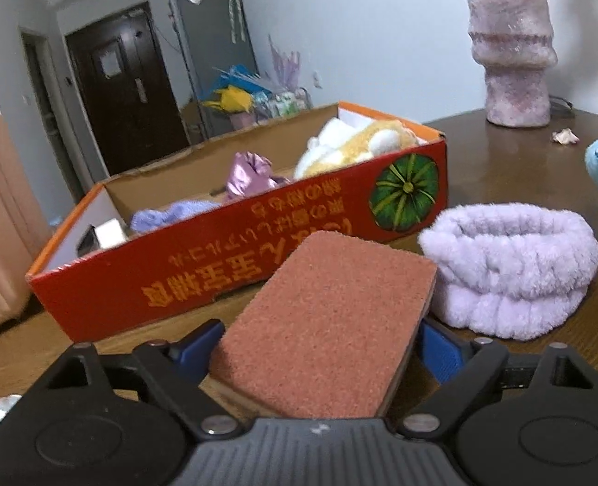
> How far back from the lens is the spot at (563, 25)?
Approx. 1.3 feet.
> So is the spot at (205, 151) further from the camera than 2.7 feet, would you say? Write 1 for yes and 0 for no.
0
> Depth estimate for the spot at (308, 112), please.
Approx. 1.4 feet.
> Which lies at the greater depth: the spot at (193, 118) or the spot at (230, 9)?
The spot at (193, 118).
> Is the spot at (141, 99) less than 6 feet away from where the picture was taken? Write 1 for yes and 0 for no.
0
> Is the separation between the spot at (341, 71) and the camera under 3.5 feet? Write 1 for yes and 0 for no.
0
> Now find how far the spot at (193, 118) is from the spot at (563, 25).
Approx. 13.2 feet.
